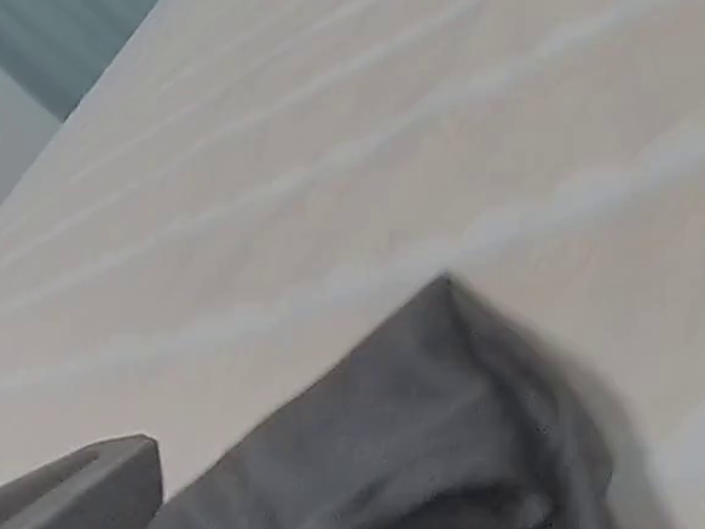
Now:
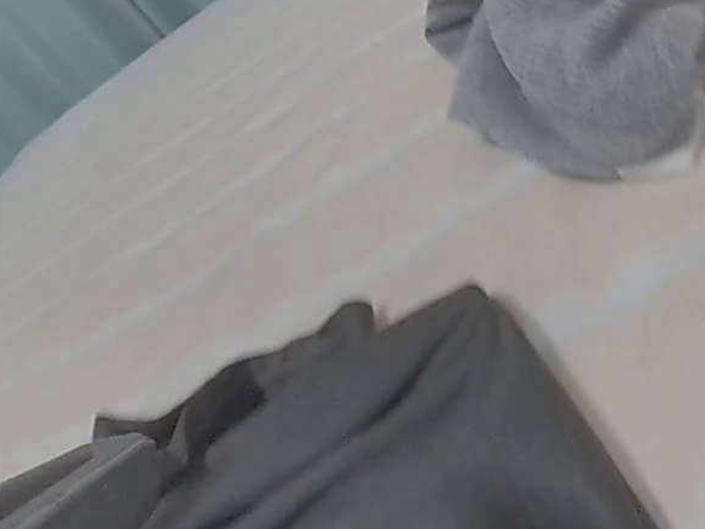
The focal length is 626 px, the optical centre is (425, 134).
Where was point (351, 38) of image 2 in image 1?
out of view
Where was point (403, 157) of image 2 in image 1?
out of view
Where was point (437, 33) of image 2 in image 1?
out of view
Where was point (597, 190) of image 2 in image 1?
out of view
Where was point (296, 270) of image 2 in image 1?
out of view
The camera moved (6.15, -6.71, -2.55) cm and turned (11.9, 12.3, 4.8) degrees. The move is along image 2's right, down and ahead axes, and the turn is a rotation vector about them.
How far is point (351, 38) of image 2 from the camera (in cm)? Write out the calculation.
In image 1: out of view, so can't triangulate
Depth by eye ≈ 48.7 cm
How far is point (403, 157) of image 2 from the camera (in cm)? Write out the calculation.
In image 1: out of view, so can't triangulate
Depth by eye ≈ 30.4 cm
